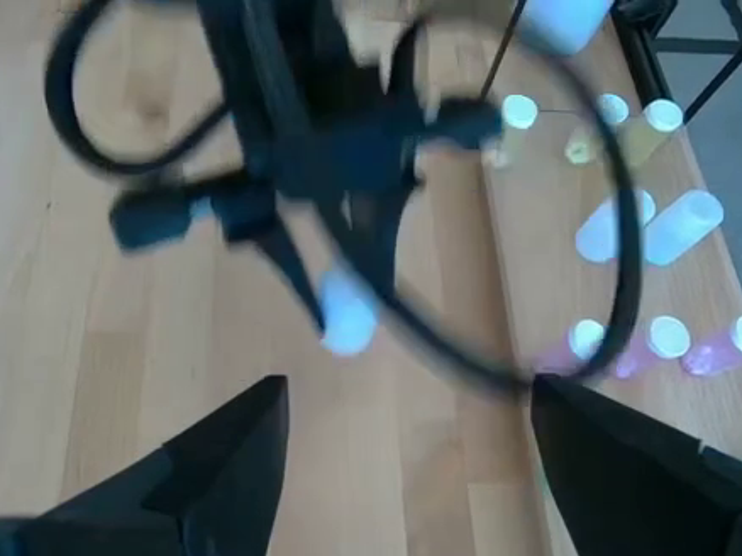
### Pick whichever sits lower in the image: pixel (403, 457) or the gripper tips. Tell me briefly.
Pixel (403, 457) is lower in the image.

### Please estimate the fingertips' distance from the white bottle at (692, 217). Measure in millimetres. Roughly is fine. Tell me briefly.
Close to 373mm.

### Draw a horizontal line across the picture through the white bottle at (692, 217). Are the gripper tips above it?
No.

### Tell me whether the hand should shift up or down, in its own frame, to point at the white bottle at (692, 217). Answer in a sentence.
You'd move down.

